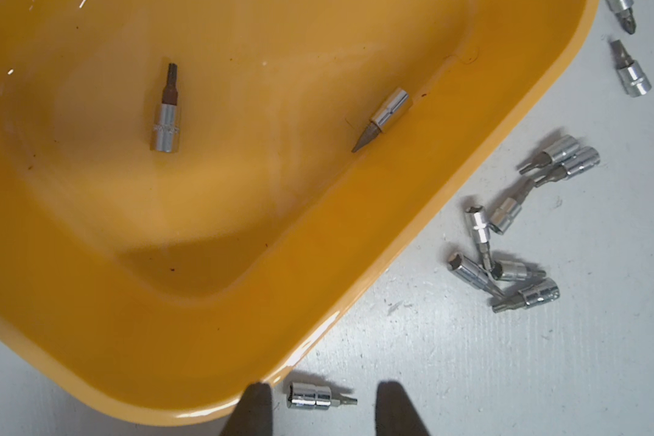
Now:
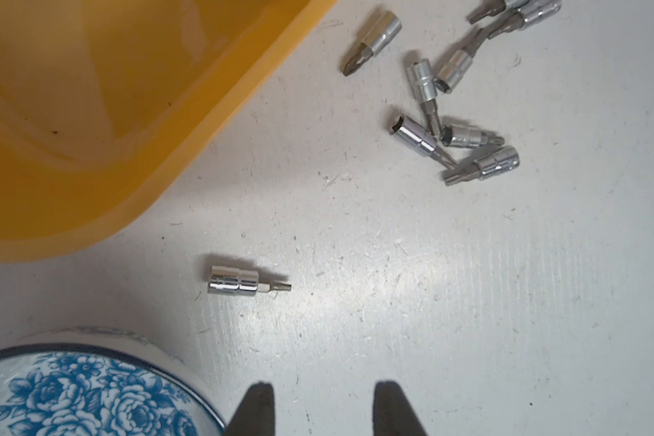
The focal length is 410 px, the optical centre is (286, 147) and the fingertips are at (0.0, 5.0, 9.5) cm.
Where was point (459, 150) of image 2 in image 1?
[506, 282]
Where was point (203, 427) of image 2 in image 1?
out of view
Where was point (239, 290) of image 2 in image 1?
[316, 406]
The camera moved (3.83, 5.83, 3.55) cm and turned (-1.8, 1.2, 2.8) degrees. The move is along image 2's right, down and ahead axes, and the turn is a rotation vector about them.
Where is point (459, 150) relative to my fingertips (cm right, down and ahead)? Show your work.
Match in image 1: (506, 282)
Lens distortion: small, but non-square pixels can throw off triangulation
Depth: about 20.9 cm
Right of the camera = (x - centre x) * depth / focal length = (459 - 286) * 20.9 / 410 = 8.8 cm
Down from the camera = (y - centre y) * depth / focal length = (150 - 147) * 20.9 / 410 = 0.2 cm
Offset = (right, down, depth) - fingertips = (8.8, 0.2, 20.9) - (0.0, 5.0, 9.5) = (8.8, -4.8, 11.4) cm
Between the fingers? no
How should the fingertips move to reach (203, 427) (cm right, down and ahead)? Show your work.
Match in image 1: out of view, so can't triangulate
Depth: about 16.6 cm
Right of the camera: about -3.4 cm
Down from the camera: about 10.6 cm
Offset = (right, down, depth) - fingertips = (-3.4, 10.6, 16.6) - (0.0, 5.0, 9.5) = (-3.4, 5.6, 7.1) cm
Between the fingers? no
